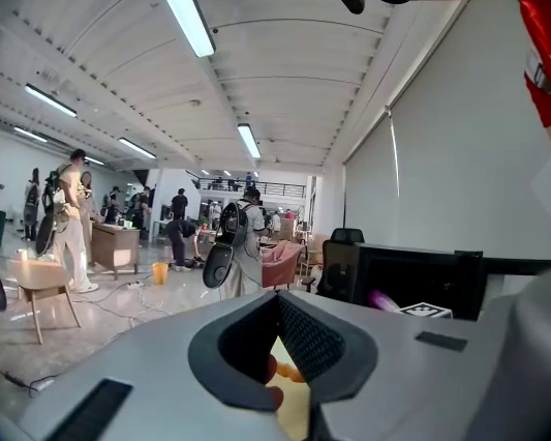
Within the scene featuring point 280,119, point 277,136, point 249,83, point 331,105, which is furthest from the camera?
point 277,136

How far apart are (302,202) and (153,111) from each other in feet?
14.970

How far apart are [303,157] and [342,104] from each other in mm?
2022

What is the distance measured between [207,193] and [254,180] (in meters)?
1.585

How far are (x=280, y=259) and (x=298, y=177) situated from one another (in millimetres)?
3391

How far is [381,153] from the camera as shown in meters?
1.675

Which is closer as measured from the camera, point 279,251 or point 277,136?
point 279,251

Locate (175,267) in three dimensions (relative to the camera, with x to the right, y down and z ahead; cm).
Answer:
(-194.4, 93.3, 269.3)

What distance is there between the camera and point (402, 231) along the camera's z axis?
1.303 m

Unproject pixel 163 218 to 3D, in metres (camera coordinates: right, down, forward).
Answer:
(-3.400, -0.022, 4.186)

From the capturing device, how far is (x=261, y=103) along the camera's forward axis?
202.9cm

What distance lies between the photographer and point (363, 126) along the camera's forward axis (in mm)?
1933

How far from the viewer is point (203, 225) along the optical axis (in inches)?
156.23

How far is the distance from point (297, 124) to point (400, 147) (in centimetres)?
181.7

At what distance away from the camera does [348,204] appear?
9.362 feet

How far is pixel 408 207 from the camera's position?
4.017ft

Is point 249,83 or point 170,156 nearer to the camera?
point 249,83

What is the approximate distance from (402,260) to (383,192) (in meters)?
1.691

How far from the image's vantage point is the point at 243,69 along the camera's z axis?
4.667 feet

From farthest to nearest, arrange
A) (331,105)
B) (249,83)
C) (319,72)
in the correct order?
(331,105), (249,83), (319,72)

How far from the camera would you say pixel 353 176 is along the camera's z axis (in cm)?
267.3

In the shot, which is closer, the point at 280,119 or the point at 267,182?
the point at 280,119

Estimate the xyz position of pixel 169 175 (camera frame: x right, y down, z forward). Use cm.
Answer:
(-329.5, -137.1, 418.3)
